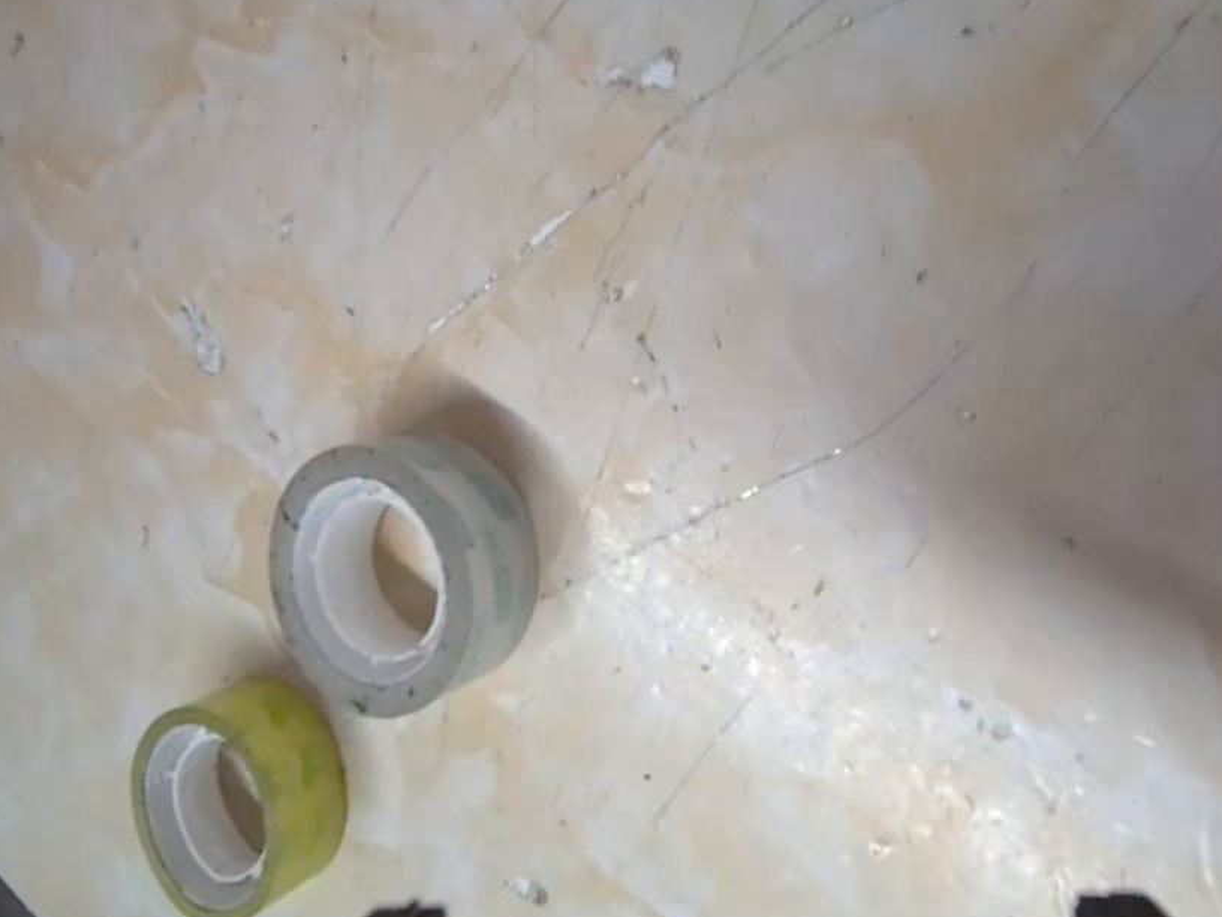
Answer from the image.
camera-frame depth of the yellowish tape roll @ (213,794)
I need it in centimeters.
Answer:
Around 21.8 centimetres.
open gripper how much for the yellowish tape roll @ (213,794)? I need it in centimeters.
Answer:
Around 4.7 centimetres.
